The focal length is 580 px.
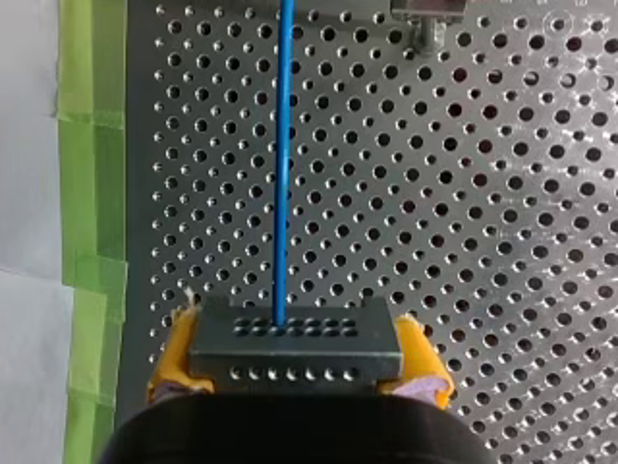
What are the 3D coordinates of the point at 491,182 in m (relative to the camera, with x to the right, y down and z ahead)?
(0.111, -0.030, 0.359)

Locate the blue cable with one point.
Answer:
(284, 165)

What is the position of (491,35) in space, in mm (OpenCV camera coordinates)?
(105, -113, 345)

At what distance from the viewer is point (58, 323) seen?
434 mm

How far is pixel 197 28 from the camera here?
0.38 meters

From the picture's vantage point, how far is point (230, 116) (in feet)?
1.25

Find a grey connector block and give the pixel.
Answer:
(296, 347)

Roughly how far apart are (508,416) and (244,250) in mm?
205

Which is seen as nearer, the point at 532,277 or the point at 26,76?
the point at 532,277

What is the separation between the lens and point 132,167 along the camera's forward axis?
0.40 m

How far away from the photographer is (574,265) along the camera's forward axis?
35.8 centimetres

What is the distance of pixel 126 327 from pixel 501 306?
0.26 meters

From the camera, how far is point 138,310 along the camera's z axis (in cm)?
41.8

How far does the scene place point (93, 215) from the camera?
41.2 centimetres

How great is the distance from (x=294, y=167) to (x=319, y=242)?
5.2 centimetres

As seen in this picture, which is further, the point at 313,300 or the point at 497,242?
the point at 313,300

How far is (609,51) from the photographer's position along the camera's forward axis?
0.34 meters

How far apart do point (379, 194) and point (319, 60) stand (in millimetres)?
91

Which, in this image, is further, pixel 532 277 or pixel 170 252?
pixel 170 252
